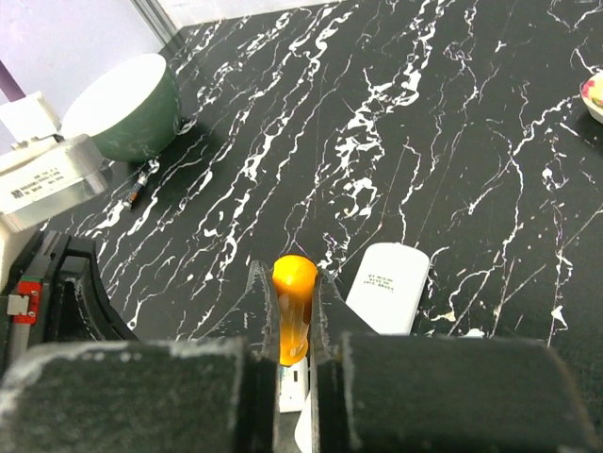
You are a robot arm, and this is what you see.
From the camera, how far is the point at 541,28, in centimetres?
34.1 cm
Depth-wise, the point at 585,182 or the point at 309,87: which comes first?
the point at 585,182
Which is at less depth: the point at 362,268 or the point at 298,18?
the point at 362,268
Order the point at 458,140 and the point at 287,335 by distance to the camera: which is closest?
the point at 287,335
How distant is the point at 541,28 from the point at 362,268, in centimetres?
29.4 cm
